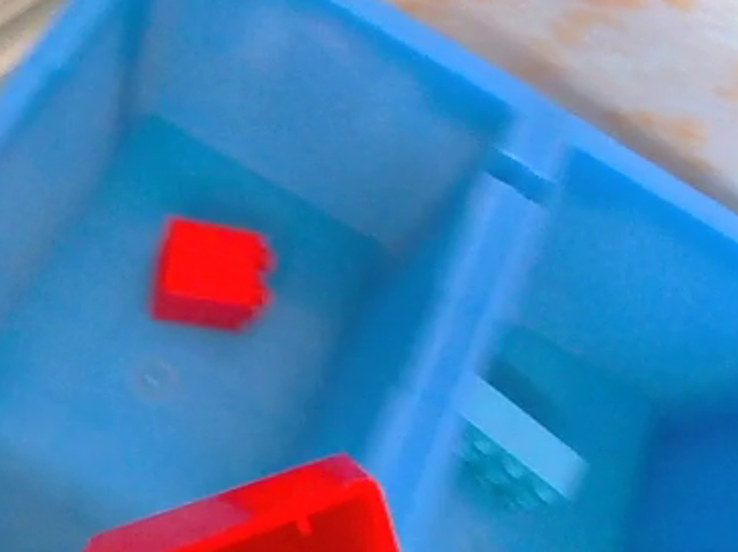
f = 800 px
In the actual world, the small red brick at (210, 272) is how far from the spot at pixel (253, 335), in centimeters?
Answer: 4.2
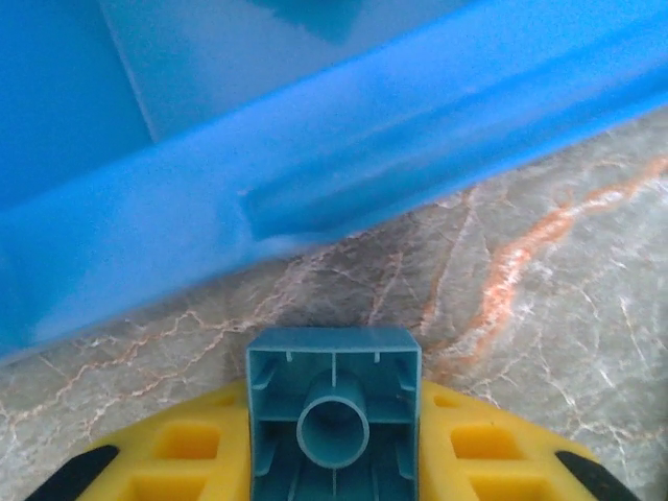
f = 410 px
In the actual world, the blue brick at (334, 360) is how far from the tray wall at (365, 146), in centimeters?
Answer: 4.5
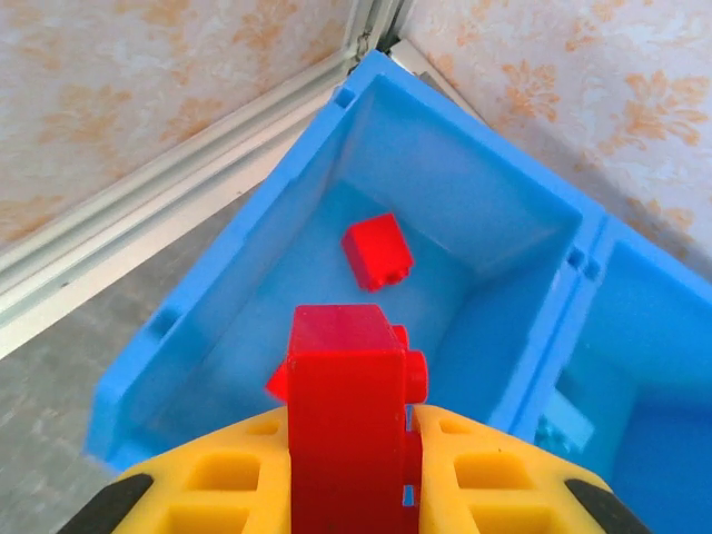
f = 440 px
In the actual world, the spot at pixel (286, 89) is how far from the red brick at (346, 379), in centimeters?
Answer: 37.0
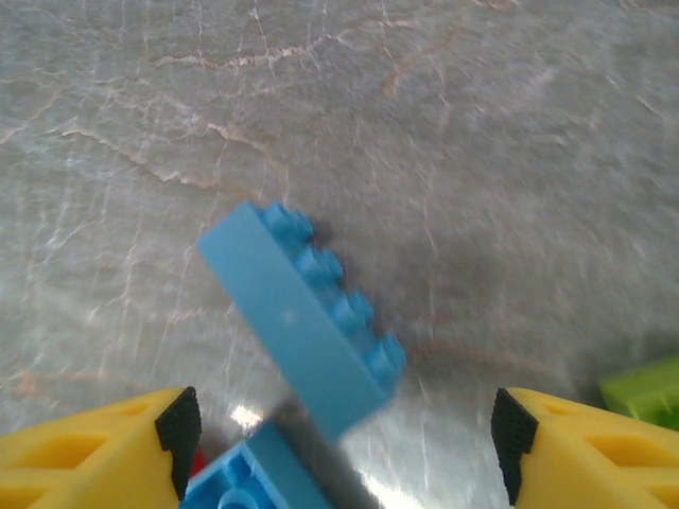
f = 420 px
In the actual world, the spot at pixel (98, 348) is how far from the long light-blue brick at (307, 318), in centimeters?
Answer: 9.8
